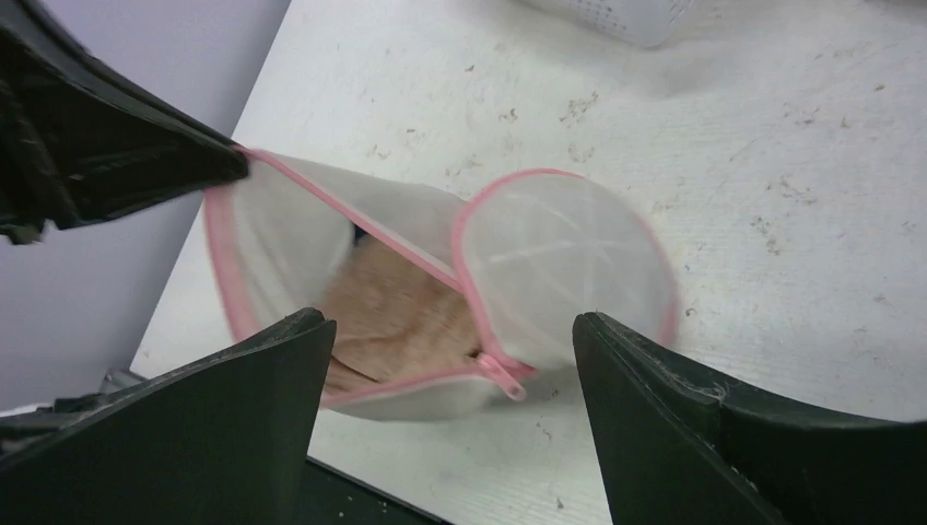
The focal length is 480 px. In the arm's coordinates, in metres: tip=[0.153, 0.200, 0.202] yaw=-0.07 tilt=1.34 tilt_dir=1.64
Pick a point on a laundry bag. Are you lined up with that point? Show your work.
Laundry bag: at (455, 281)
Going straight down, the gripper lands at: (615, 401)
Error right in the image ≈ -0.043 m
Error up in the image ≈ 0.048 m
Image right, in the arm's axes = (cos(yaw), sin(yaw)) = (cos(-0.07), sin(-0.07)) = (0.998, -0.070)
Image up, in the arm's axes = (-sin(yaw), cos(yaw)) = (0.070, 0.998)
Move = error right · image right + error up · image up = -0.043 · (0.998, -0.070) + 0.048 · (0.070, 0.998) = (-0.040, 0.051) m
New position = tip + move = (0.153, 0.200) + (-0.040, 0.051) = (0.113, 0.251) m
Length of the move = √((-0.040)² + 0.051²) = 0.065 m
Lined up (within 0.02 m)? 0.065 ≥ 0.02, so no
